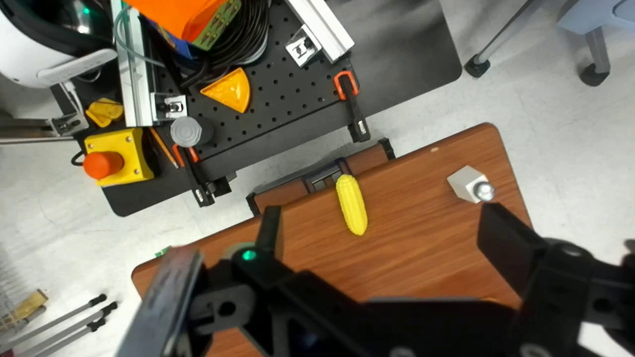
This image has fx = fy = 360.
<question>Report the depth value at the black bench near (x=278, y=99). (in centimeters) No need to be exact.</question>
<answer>Its depth is about 55 cm.</answer>
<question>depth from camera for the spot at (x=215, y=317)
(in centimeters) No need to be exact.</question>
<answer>It's about 11 cm away.</answer>
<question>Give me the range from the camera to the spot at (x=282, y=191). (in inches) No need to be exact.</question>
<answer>Depth: 48 in.</answer>
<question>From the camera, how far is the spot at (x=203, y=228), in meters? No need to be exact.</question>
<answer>Approximately 1.32 m.</answer>
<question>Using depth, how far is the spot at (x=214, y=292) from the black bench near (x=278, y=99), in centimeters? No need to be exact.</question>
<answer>Just about 47 cm.</answer>
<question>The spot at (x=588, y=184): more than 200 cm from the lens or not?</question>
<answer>no</answer>
